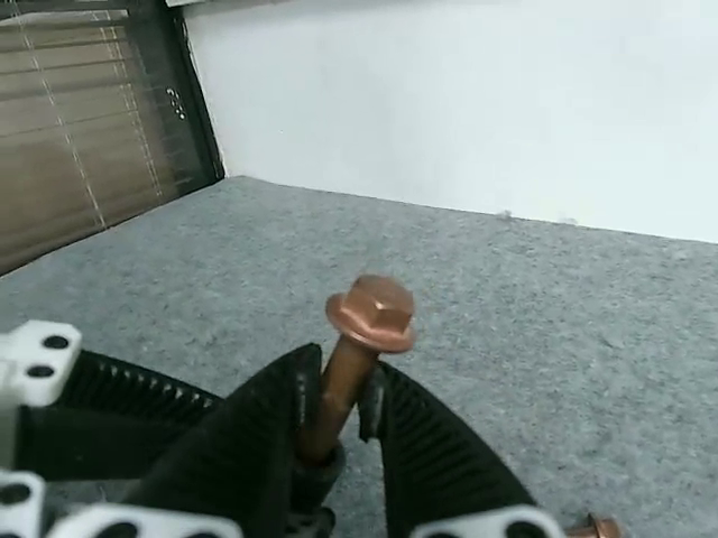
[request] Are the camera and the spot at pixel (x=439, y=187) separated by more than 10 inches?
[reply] Yes.
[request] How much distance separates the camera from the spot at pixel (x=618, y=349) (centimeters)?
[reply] Approx. 31.6 centimeters.
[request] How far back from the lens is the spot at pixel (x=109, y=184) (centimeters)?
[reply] Approx. 65.5 centimeters.
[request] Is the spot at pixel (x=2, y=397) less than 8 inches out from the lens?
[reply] Yes.
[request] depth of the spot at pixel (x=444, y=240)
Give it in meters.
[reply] Approx. 0.475 meters.
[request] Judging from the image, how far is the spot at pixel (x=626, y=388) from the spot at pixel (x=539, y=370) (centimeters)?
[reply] Approx. 4.8 centimeters.
